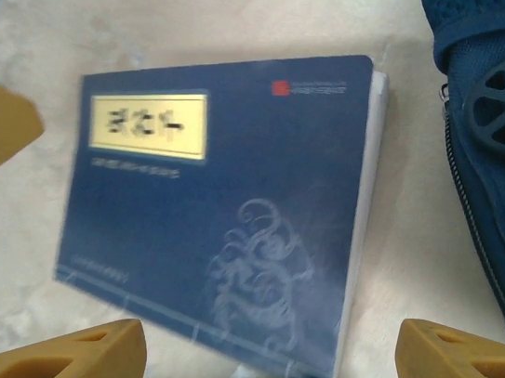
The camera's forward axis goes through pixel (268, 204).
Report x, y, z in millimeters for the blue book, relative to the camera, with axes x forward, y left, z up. (168, 24, -8)
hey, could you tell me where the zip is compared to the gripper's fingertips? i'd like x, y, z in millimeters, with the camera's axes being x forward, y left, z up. (26, -61, 44)
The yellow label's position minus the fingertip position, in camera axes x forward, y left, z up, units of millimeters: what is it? (95, 59, 76)
